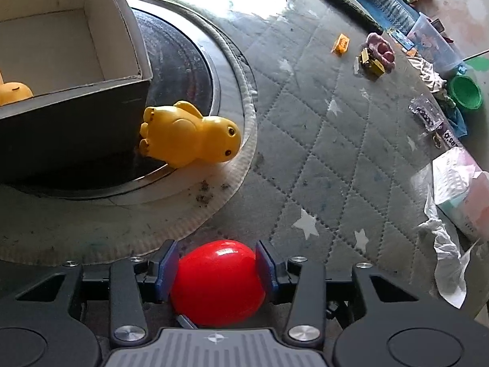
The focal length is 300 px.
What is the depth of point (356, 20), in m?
0.505
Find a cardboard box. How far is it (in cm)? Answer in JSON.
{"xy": [55, 21], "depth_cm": 23.3}
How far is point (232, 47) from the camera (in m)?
0.301
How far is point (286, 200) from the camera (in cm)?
22.9
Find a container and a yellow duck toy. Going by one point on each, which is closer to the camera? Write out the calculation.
Container: at (430, 43), depth ≈ 137.1 cm
Yellow duck toy: at (178, 136), depth ≈ 18.9 cm
Compare the depths: 18.9 < 137.1
Answer: yellow duck toy
